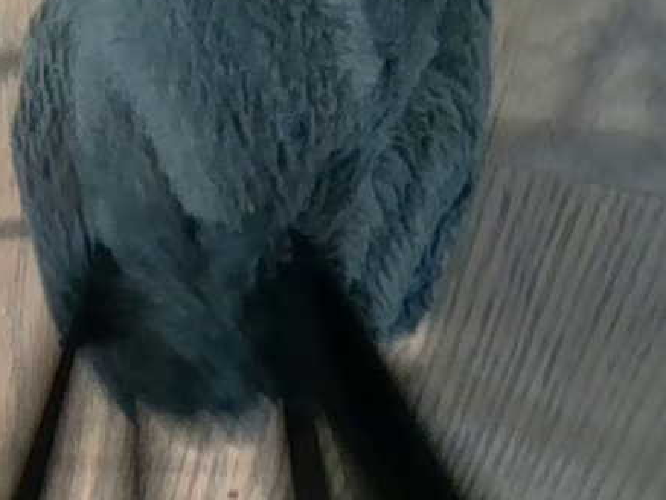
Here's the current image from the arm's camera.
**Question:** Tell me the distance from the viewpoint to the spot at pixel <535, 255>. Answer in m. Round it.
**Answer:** 0.26m.

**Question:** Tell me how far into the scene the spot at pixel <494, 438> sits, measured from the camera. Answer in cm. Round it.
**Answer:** 29cm.

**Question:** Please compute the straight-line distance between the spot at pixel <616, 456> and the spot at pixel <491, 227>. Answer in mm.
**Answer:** 78mm.

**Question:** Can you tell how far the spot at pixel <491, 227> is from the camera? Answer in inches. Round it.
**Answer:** 10in.

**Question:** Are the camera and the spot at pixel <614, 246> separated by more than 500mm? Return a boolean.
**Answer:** False

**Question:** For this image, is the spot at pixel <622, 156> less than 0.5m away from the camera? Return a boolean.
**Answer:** True

